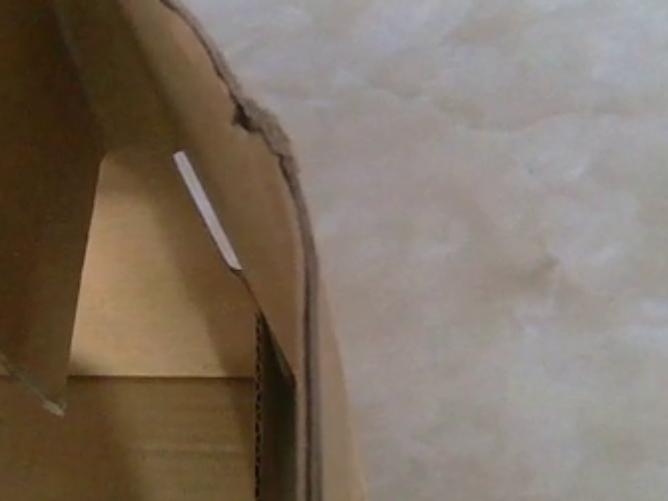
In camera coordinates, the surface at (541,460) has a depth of 18 centimetres.
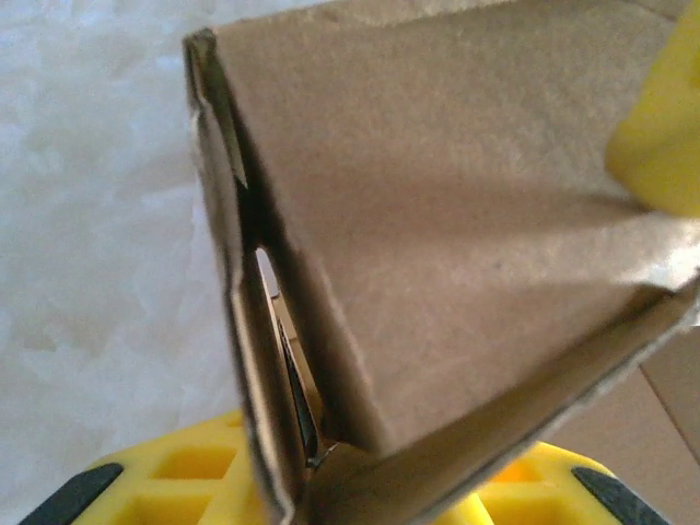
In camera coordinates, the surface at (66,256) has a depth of 19 centimetres.
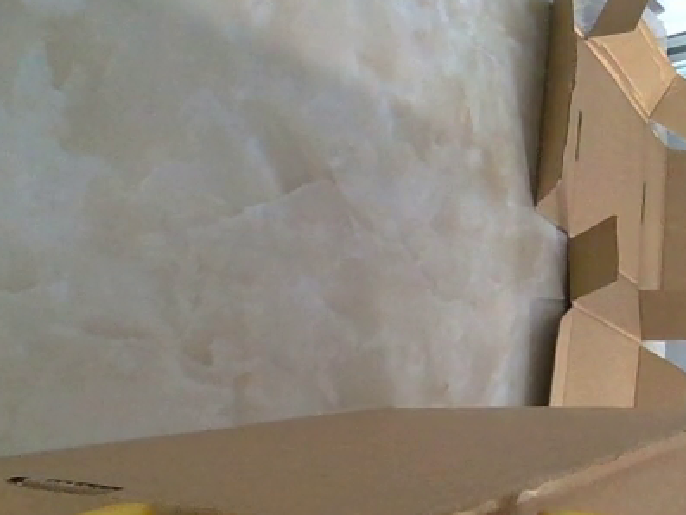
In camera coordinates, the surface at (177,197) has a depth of 23 centimetres.
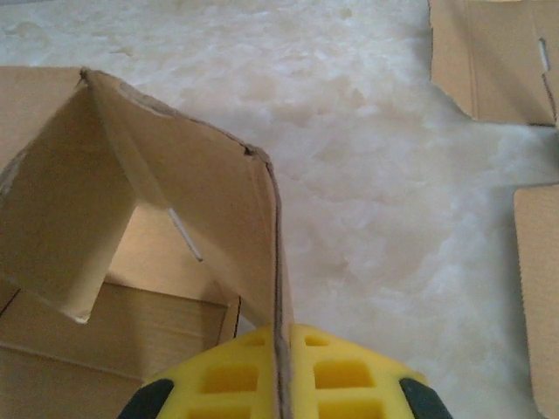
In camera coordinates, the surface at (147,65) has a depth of 33 centimetres.
